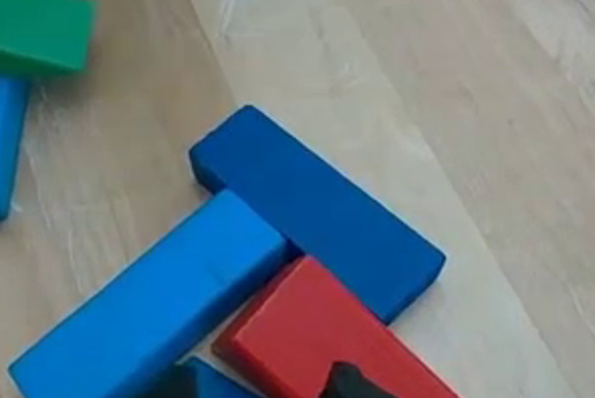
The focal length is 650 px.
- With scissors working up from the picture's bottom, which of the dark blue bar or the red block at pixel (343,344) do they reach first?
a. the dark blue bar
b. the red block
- b
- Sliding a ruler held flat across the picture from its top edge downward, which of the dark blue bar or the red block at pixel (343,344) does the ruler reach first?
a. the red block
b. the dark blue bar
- b
